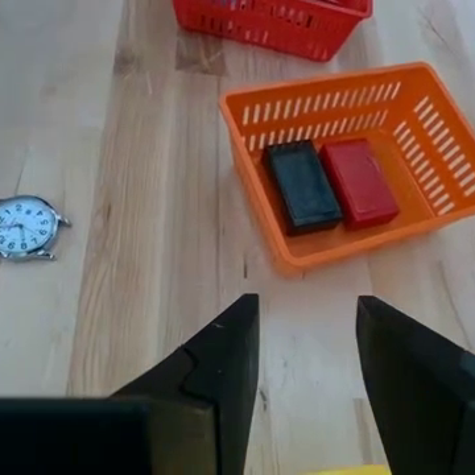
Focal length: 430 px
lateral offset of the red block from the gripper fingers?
Close to 4.6 centimeters right.
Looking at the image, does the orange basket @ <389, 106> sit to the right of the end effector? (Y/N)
Y
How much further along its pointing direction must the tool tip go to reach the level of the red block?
19.1 centimeters.
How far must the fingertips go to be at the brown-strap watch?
Looks like 20.4 centimeters.
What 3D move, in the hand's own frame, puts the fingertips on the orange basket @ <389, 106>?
Move the gripper 7.7 centimeters right, 3.7 centimeters up and 22.9 centimeters forward.
